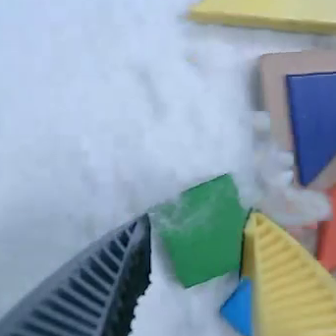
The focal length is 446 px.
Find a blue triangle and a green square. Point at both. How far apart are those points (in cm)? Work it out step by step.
Blue triangle: pixel (332, 111), depth ~ 17.3 cm
Green square: pixel (202, 229), depth ~ 16.9 cm
Difference in the image plane ~ 6.8 cm
Depth difference = 17.3 - 16.9 = 0.4 cm
Straight-line distance = sqrt(difference in the image plane**2 + depth difference**2) = sqrt(6.8**2 + 0.4**2) = 6.8 cm
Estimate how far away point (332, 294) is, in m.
0.102
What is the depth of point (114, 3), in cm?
18.4
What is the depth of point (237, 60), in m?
0.180
